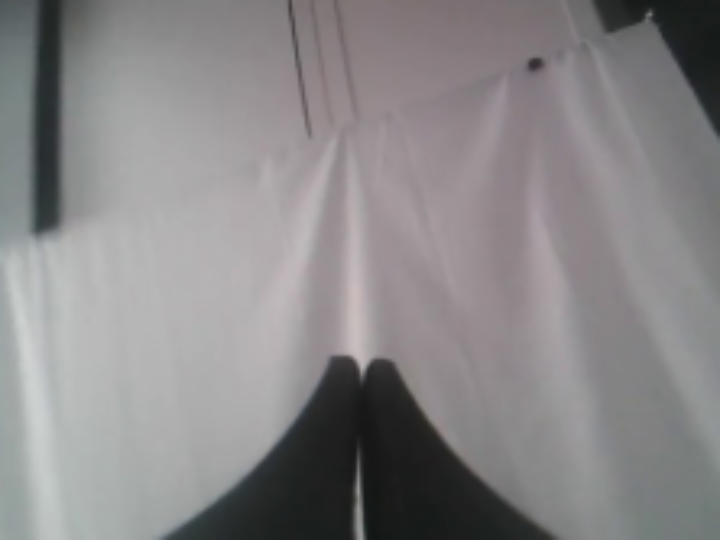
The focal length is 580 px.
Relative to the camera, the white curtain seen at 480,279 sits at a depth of 0.407 m.
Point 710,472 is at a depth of 0.343 m.
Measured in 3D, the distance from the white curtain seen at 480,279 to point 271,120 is 0.249 m.
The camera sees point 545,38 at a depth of 0.502 m.
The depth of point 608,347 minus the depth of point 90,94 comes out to -0.201 m.
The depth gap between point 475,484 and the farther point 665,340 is 0.303 m.
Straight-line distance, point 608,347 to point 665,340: 0.034 m.
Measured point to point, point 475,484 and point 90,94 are 0.616 m apart.
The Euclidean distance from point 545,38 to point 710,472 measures 0.359 m.
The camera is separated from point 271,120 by 0.526 m.
